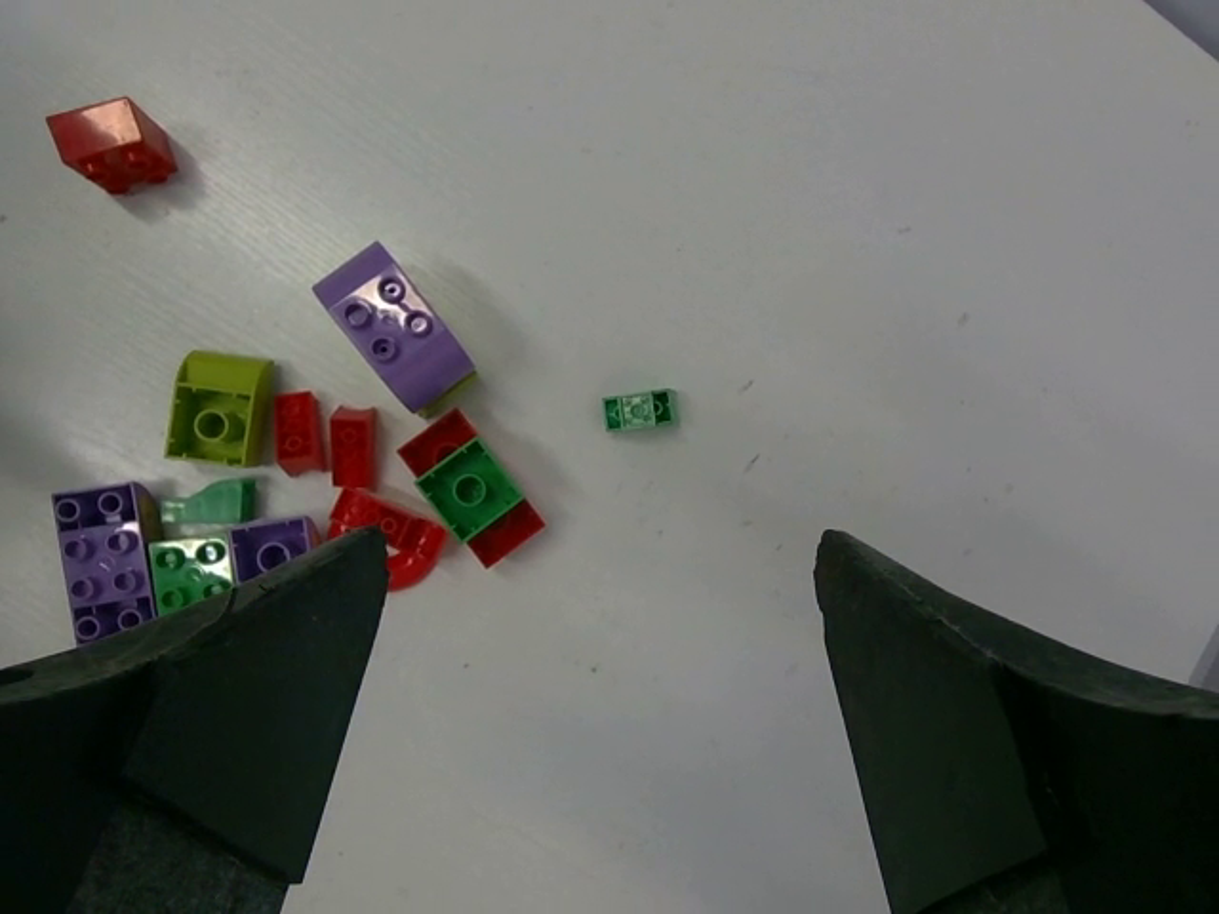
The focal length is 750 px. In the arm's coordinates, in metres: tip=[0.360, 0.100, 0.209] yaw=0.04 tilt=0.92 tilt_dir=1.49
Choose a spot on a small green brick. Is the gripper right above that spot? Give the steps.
Small green brick: at (467, 486)
Spot straight below the gripper: (555, 507)
Gap right in the image ~ -0.038 m
Gap up in the image ~ 0.011 m
Image right, in the arm's axes = (cos(yaw), sin(yaw)) = (cos(0.04), sin(0.04)) = (0.999, 0.040)
Image up, in the arm's axes = (-sin(yaw), cos(yaw)) = (-0.040, 0.999)
Move = gap right * image right + gap up * image up = -0.038 * (0.999, 0.040) + 0.011 * (-0.040, 0.999) = (-0.038, 0.009) m
Target = tip + move = (0.360, 0.100) + (-0.038, 0.009) = (0.322, 0.109) m
Distance to move = sqrt((-0.038)**2 + 0.009**2) = 0.039 m
Lined up (within 0.02 m)? 0.039 >= 0.02, so no
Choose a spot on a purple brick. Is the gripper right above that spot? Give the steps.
Purple brick: at (370, 296)
Spot straight below the gripper: (555, 507)
Gap right in the image ~ -0.072 m
Gap up in the image ~ 0.082 m
Image right, in the arm's axes = (cos(yaw), sin(yaw)) = (cos(0.04), sin(0.04)) = (0.999, 0.040)
Image up, in the arm's axes = (-sin(yaw), cos(yaw)) = (-0.040, 0.999)
Move = gap right * image right + gap up * image up = -0.072 * (0.999, 0.040) + 0.082 * (-0.040, 0.999) = (-0.075, 0.079) m
Target = tip + move = (0.360, 0.100) + (-0.075, 0.079) = (0.285, 0.179) m
Distance to move = sqrt((-0.075)**2 + 0.079**2) = 0.109 m
Lined up (within 0.02 m)? 0.109 >= 0.02, so no
